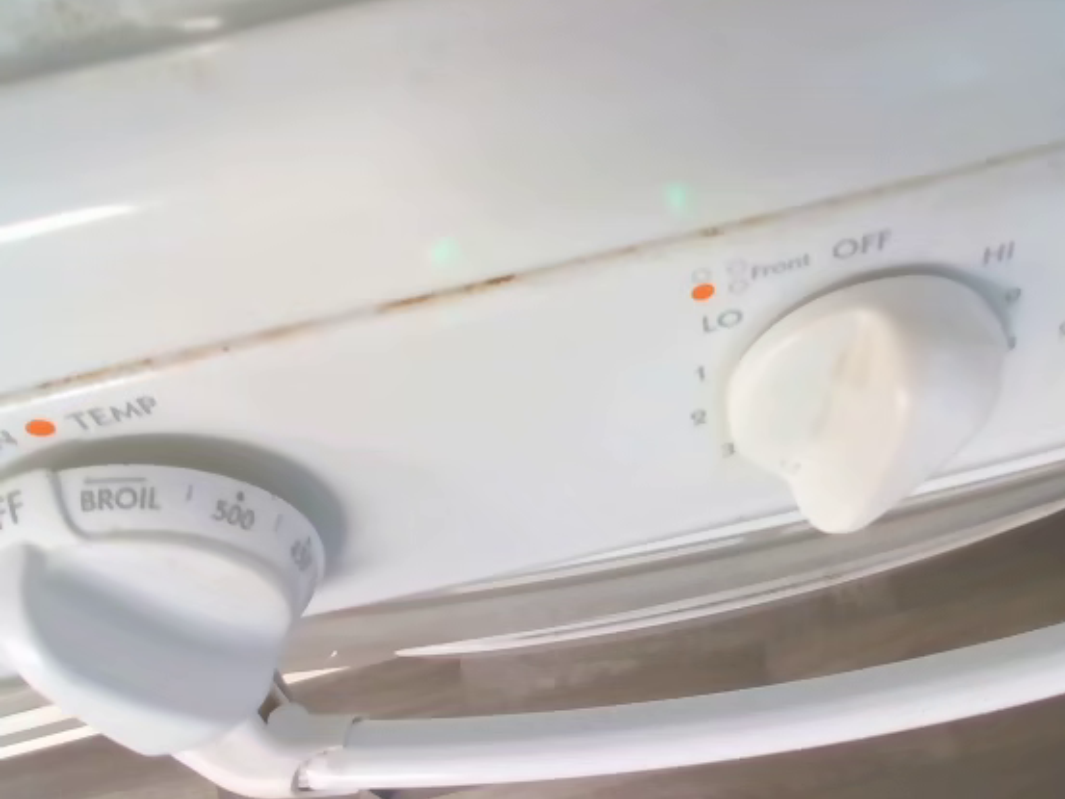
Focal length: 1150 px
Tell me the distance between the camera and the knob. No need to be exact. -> 188 mm.
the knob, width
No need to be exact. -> 49 mm.
